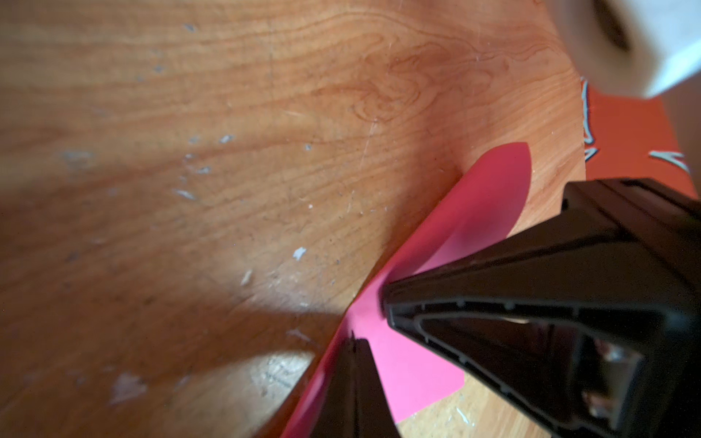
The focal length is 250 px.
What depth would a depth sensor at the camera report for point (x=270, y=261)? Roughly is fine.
3 in.
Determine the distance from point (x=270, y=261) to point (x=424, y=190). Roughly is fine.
3 in.
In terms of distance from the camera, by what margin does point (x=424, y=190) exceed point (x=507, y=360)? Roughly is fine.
1 in.
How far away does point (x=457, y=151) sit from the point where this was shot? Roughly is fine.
6 in.
